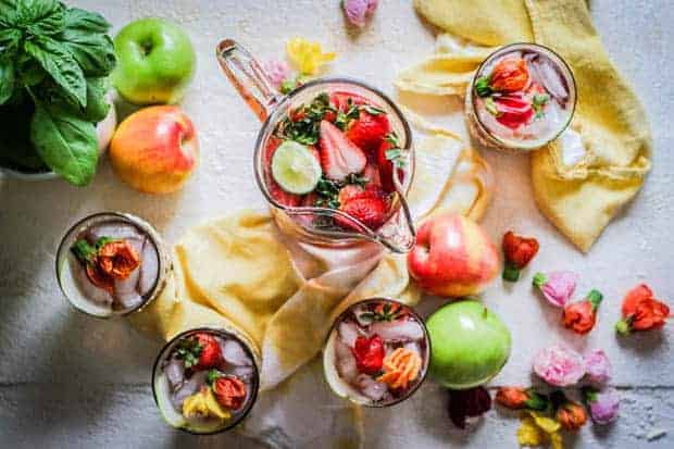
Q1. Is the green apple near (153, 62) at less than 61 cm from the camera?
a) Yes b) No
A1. b

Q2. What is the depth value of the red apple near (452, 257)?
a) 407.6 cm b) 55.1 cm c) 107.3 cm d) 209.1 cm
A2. c

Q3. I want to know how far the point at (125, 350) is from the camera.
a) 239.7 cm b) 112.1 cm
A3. b

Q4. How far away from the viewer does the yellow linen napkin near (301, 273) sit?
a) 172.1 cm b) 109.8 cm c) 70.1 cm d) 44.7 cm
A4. b

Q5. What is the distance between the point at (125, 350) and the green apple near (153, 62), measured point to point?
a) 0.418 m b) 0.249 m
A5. b

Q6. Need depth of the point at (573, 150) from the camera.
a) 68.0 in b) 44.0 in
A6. b

